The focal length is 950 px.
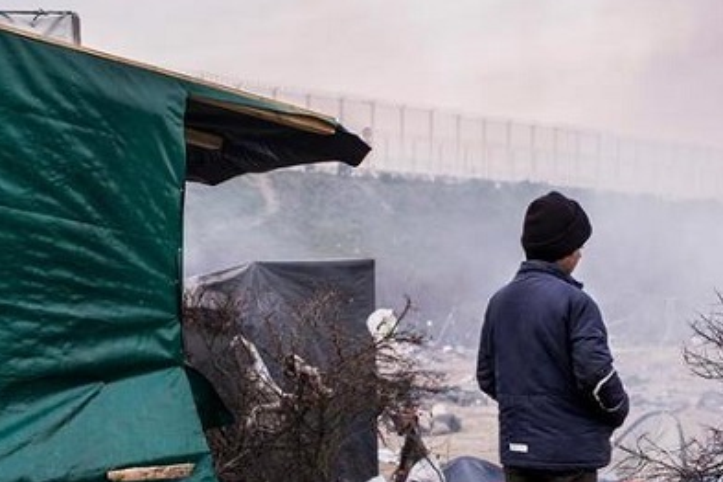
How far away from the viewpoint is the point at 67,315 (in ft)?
14.1

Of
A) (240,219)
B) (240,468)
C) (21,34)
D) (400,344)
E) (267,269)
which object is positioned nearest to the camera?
(21,34)

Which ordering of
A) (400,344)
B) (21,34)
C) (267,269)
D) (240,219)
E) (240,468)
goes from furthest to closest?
(240,219), (267,269), (400,344), (240,468), (21,34)

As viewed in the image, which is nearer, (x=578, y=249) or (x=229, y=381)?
(x=578, y=249)

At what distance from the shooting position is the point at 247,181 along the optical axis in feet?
133

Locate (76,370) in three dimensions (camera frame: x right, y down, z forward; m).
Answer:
(-1.29, 0.59, 4.29)

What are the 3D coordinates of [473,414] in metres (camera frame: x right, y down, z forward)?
(2.62, 4.08, 22.01)

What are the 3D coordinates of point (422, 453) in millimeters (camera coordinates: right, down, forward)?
(481, 1691, 7443)

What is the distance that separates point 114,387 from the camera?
14.5 feet

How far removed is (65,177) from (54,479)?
1356 millimetres

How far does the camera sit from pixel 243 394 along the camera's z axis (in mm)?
6691

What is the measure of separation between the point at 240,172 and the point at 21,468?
9.89 feet

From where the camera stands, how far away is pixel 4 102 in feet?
13.8

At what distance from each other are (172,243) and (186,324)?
2.64 m

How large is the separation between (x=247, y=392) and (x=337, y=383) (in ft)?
2.20

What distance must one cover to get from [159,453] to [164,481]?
13 centimetres

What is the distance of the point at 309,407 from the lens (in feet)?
20.3

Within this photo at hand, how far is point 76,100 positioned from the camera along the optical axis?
4.45 metres

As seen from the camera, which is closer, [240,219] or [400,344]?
[400,344]

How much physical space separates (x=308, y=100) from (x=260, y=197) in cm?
619

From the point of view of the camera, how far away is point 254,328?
10539mm

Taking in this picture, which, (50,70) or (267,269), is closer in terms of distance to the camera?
(50,70)

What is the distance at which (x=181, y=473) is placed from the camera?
441cm
